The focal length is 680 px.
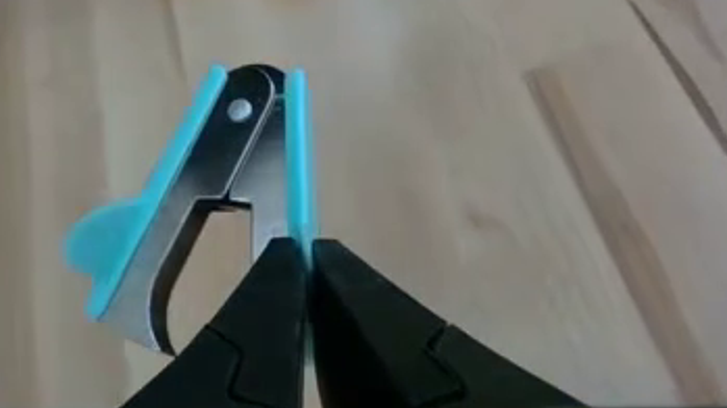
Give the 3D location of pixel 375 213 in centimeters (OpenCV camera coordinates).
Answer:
(0.4, 0.3, 25.5)

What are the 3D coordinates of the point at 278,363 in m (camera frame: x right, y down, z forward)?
(-0.009, 0.016, 0.068)

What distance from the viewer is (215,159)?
124 mm

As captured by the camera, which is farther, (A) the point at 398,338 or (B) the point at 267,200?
(B) the point at 267,200

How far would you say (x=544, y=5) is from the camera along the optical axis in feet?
0.87

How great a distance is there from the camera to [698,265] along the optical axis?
0.726ft

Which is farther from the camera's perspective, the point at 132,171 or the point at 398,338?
the point at 132,171

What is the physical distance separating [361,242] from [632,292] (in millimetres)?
88

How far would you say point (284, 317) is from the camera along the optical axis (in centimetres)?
7.8

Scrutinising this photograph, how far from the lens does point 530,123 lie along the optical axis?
0.824 feet

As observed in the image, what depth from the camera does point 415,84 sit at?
270mm

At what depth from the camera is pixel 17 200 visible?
307 mm

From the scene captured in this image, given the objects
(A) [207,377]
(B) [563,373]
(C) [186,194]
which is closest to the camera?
(A) [207,377]

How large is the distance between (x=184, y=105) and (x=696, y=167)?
199mm

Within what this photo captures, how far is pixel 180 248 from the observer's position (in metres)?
0.12

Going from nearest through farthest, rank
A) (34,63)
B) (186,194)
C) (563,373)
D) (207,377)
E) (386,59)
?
(207,377), (186,194), (563,373), (386,59), (34,63)

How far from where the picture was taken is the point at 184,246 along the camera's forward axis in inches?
4.78

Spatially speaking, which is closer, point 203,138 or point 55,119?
point 203,138

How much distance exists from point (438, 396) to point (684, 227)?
0.18 meters

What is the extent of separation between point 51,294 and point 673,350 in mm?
234

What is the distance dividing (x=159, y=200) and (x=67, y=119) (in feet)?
0.74

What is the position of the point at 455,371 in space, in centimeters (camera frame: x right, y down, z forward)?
(0.9, 1.6, 6.9)

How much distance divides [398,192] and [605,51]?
88 millimetres
